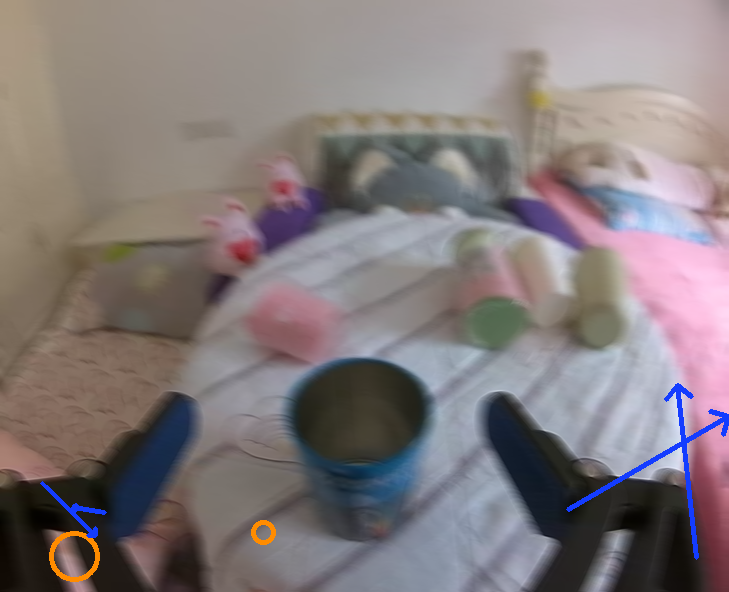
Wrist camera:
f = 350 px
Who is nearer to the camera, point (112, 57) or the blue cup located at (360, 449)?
the blue cup located at (360, 449)

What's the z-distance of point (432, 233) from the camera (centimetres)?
about 50.4 cm

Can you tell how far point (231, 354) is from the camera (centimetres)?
about 31.2 cm

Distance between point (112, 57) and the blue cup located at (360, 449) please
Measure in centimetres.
about 176.3 cm

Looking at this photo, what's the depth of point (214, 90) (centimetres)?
about 109.4 cm

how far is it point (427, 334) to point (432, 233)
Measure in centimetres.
about 21.8 cm

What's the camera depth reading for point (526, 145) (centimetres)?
about 112.8 cm

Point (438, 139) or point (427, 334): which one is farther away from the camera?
point (438, 139)

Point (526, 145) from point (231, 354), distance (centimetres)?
about 127.3 cm

